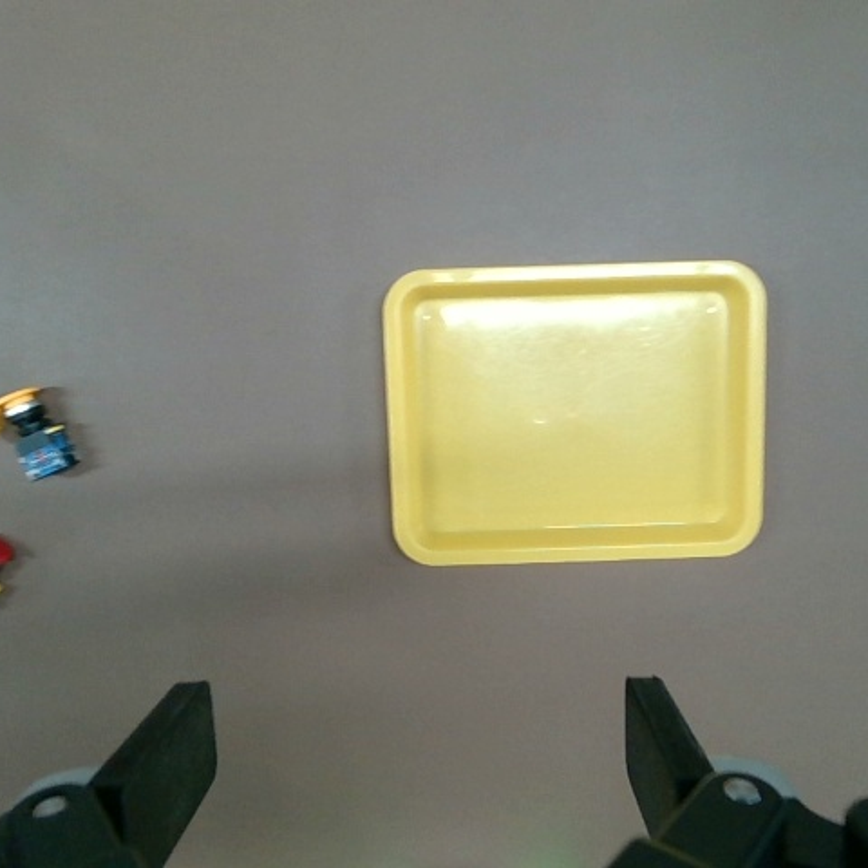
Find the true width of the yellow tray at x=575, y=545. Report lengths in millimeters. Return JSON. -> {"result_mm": 335}
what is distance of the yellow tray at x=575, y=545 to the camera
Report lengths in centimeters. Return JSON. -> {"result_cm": 64.0}
